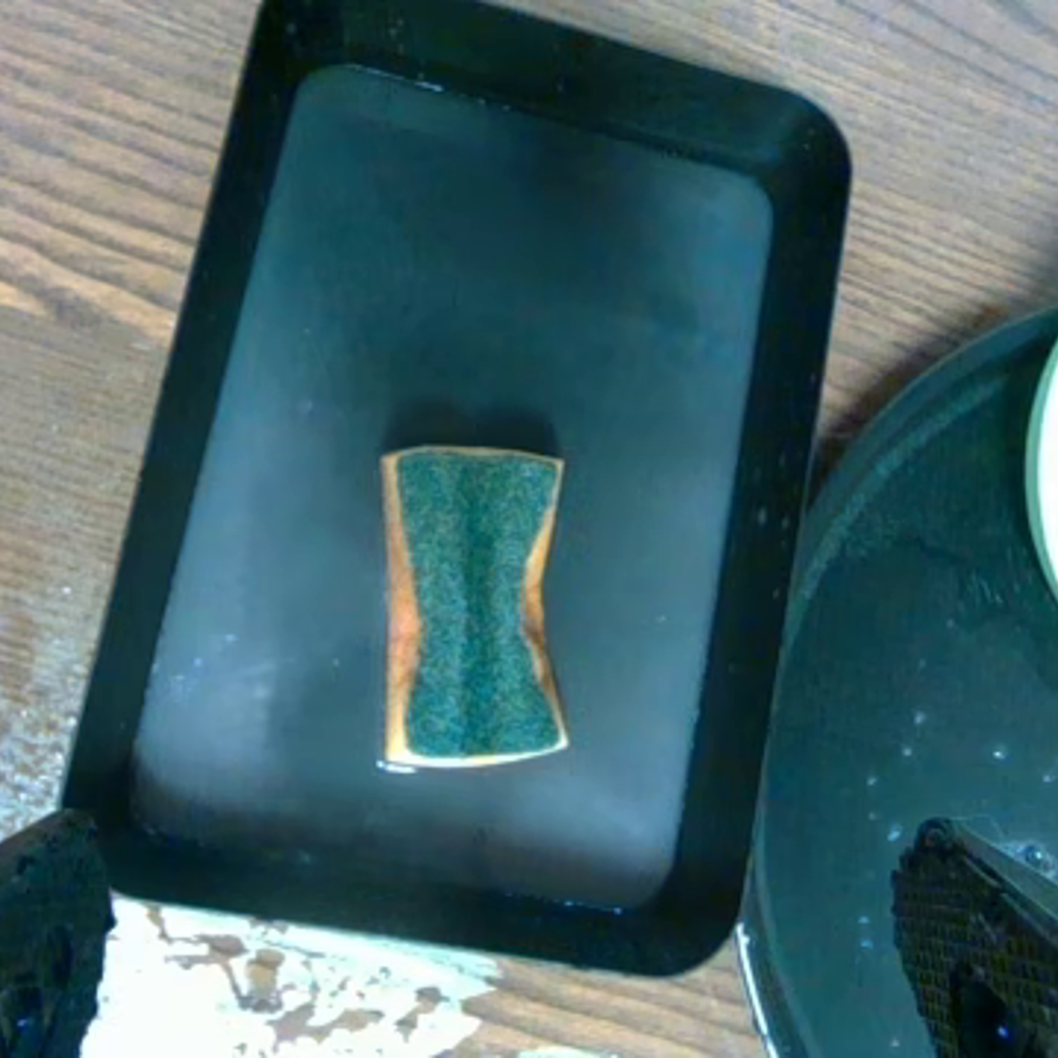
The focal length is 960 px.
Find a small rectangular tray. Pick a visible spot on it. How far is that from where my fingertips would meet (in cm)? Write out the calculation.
Where the fingertips would meet: pixel (491, 870), depth: about 9.5 cm
Small rectangular tray: pixel (436, 265), depth: about 31.5 cm
Ahead = object depth - fingertip depth = 31.5 - 9.5 = 22.0 cm
Right of the fingertips: about -2.0 cm
Down from the fingertips: about -12.2 cm
Straight-line distance = sqrt(ahead^2 + right^2 + down^2) = sqrt(22.0^2 + (-2.0)^2 + (-12.2)^2) = 25.2 cm
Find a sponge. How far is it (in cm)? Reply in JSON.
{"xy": [474, 601], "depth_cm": 27.6}
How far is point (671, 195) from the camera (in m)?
0.33
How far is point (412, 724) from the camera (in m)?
0.27
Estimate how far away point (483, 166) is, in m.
0.32
